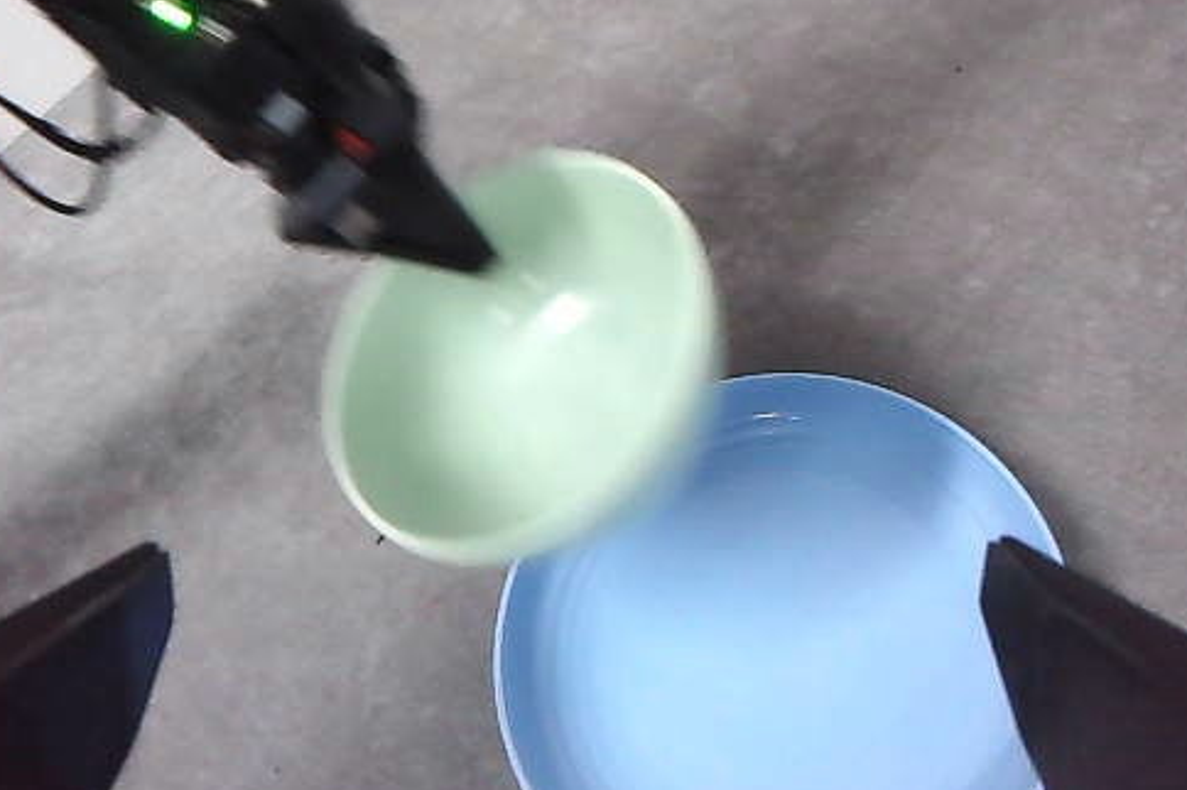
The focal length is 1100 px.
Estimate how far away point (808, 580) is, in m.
0.401
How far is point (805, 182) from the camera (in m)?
0.516
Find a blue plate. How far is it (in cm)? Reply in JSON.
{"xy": [756, 707], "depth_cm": 38.0}
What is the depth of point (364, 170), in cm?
34.1
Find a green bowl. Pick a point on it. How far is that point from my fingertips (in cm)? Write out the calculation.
Where the fingertips would meet: pixel (585, 577), depth: about 12.3 cm
Green bowl: pixel (503, 406), depth: about 40.1 cm
Ahead = object depth - fingertip depth = 40.1 - 12.3 = 27.8 cm
Right of the fingertips: about -2.7 cm
Down from the fingertips: about 0.5 cm
Distance = sqrt(ahead^2 + right^2 + down^2) = sqrt(27.8^2 + (-2.7)^2 + 0.5^2) = 27.9 cm
